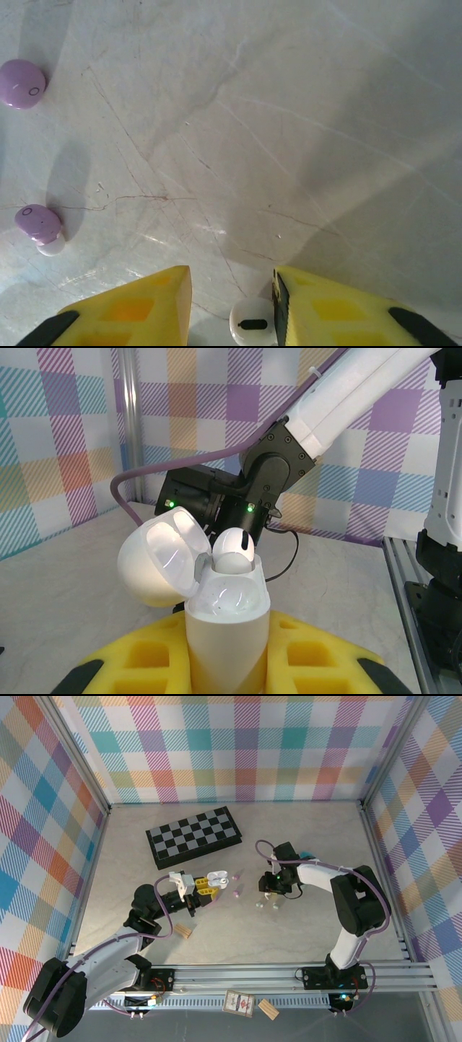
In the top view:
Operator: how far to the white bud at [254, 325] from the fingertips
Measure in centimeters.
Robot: 1.7 cm
